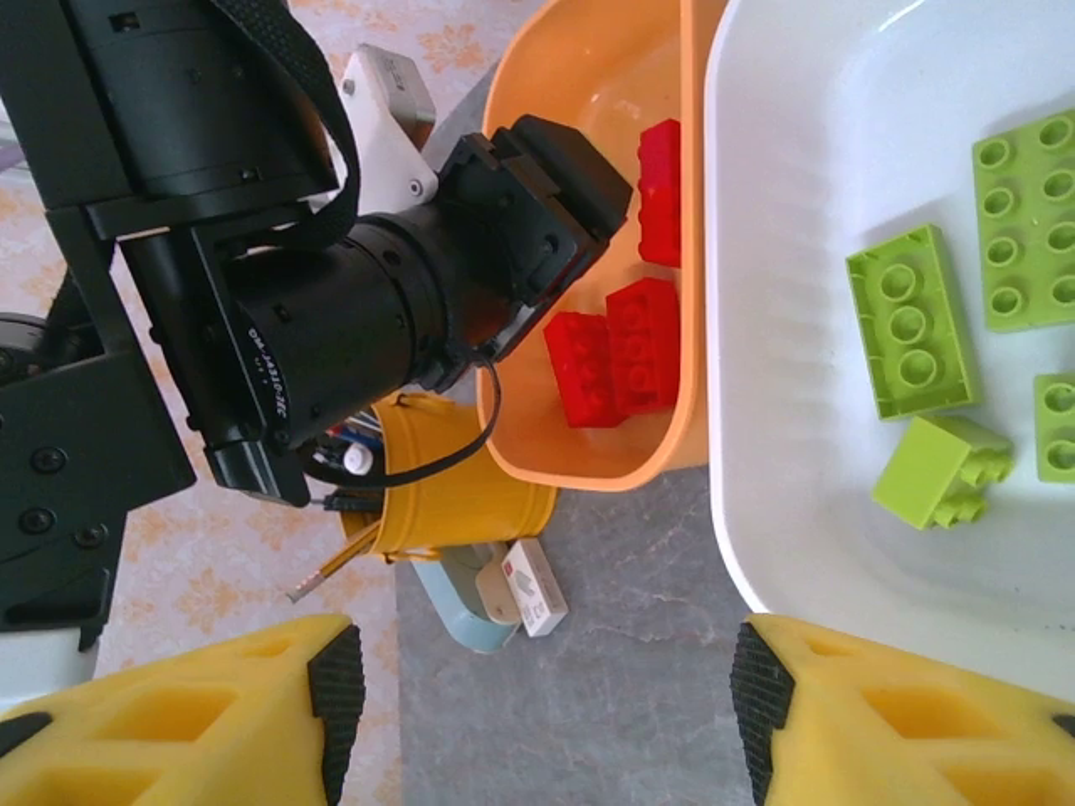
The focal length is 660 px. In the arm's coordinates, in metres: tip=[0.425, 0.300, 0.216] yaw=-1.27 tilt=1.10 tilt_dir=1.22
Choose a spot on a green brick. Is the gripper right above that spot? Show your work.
Green brick: at (1025, 167)
Going straight down, the gripper lands: right of the image
Offset right in the image ≈ 0.000 m
Offset up in the image ≈ 0.119 m
Image right, in the arm's axes = (cos(yaw), sin(yaw)) = (cos(-1.27), sin(-1.27)) = (0.296, -0.955)
Image up, in the arm's axes = (-sin(yaw), cos(yaw)) = (0.955, 0.296)
Move = offset right * image right + offset up * image up = 0.000 * (0.296, -0.955) + 0.119 * (0.955, 0.296) = (0.114, 0.035) m
Target = tip + move = (0.425, 0.300) + (0.114, 0.035) = (0.539, 0.335) m
Distance to move = sqrt(0.114^2 + 0.035^2) = 0.119 m
Lined up (within 0.02 m)? 0.119 >= 0.02, so no
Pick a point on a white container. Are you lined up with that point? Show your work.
White container: at (849, 109)
Going straight down, the gripper lands: right of the image
Offset right in the image ≈ -0.058 m
Offset up in the image ≈ 0.168 m
Image right, in the arm's axes = (cos(yaw), sin(yaw)) = (cos(-1.27), sin(-1.27)) = (0.296, -0.955)
Image up, in the arm's axes = (-sin(yaw), cos(yaw)) = (0.955, 0.296)
Move = offset right * image right + offset up * image up = -0.058 * (0.296, -0.955) + 0.168 * (0.955, 0.296) = (0.143, 0.105) m
Target = tip + move = (0.425, 0.300) + (0.143, 0.105) = (0.568, 0.405) m
Distance to move = sqrt(0.143^2 + 0.105^2) = 0.177 m
Lined up (within 0.02 m)? 0.177 >= 0.02, so no
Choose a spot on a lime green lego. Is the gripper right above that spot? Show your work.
Lime green lego: at (916, 340)
Going straight down, the gripper lands: right of the image
Offset right in the image ≈ -0.035 m
Offset up in the image ≈ 0.069 m
Image right, in the arm's axes = (cos(yaw), sin(yaw)) = (cos(-1.27), sin(-1.27)) = (0.296, -0.955)
Image up, in the arm's axes = (-sin(yaw), cos(yaw)) = (0.955, 0.296)
Move = offset right * image right + offset up * image up = -0.035 * (0.296, -0.955) + 0.069 * (0.955, 0.296) = (0.056, 0.054) m
Target = tip + move = (0.425, 0.300) + (0.056, 0.054) = (0.481, 0.354) m
Distance to move = sqrt(0.056^2 + 0.054^2) = 0.078 m
Lined up (within 0.02 m)? 0.078 >= 0.02, so no
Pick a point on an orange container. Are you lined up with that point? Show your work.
Orange container: at (610, 68)
Going straight down, the gripper lands: right of the image
Offset right in the image ≈ -0.186 m
Offset up in the image ≈ 0.250 m
Image right, in the arm's axes = (cos(yaw), sin(yaw)) = (cos(-1.27), sin(-1.27)) = (0.296, -0.955)
Image up, in the arm's axes = (-sin(yaw), cos(yaw)) = (0.955, 0.296)
Move = offset right * image right + offset up * image up = -0.186 * (0.296, -0.955) + 0.250 * (0.955, 0.296) = (0.184, 0.252) m
Target = tip + move = (0.425, 0.300) + (0.184, 0.252) = (0.609, 0.552) m
Distance to move = sqrt(0.184^2 + 0.252^2) = 0.312 m
Lined up (within 0.02 m)? 0.312 >= 0.02, so no
